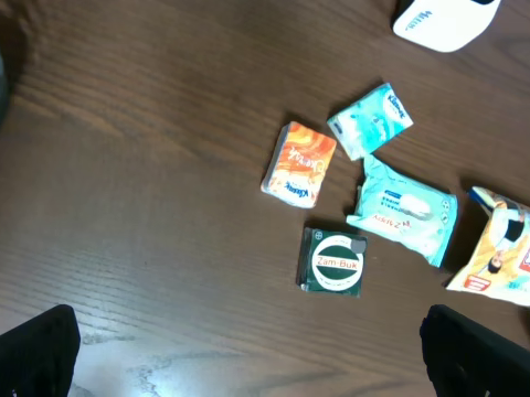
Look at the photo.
Is it wrong to say the teal wipes pouch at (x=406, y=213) isn't to the right of the orange packet at (x=304, y=152)?
yes

With x increasing rightward, is the step dx from the teal wipes pouch to the image centre positive?
no

